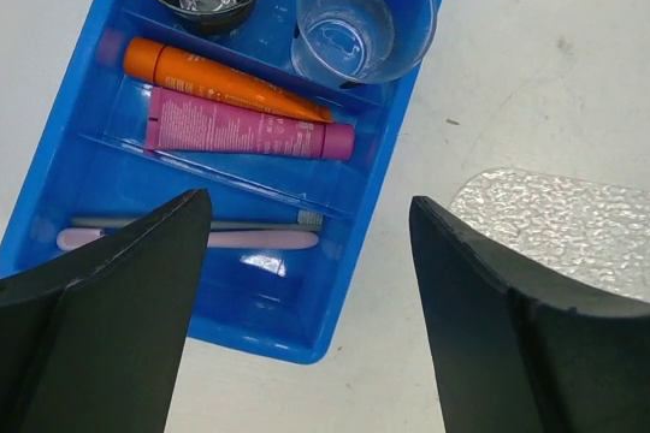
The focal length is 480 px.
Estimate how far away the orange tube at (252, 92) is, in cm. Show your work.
Physical size ≈ 14.9 cm
Opposite edges: (125, 53), (333, 118)
Size in pixels = sqrt((333 - 125)^2 + (118 - 53)^2) = 218 px
Depth = focal length * physical size / size in pixels = 480 * 14.9 / 218 = 32.8 cm
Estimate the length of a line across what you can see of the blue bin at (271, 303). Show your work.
Physical size ≈ 19.7 cm
Opposite edges: (60, 88), (378, 192)
Size in pixels = sqrt((378 - 60)^2 + (192 - 88)^2) = 335 px
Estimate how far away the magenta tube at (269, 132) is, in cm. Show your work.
Physical size ≈ 14.8 cm
Opposite edges: (149, 118), (353, 143)
Size in pixels = sqrt((353 - 149)^2 + (143 - 118)^2) = 206 px
Depth = focal length * physical size / size in pixels = 480 * 14.8 / 206 = 34.5 cm
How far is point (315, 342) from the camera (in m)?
0.293
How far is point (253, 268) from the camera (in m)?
0.364
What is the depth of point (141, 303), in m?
0.097
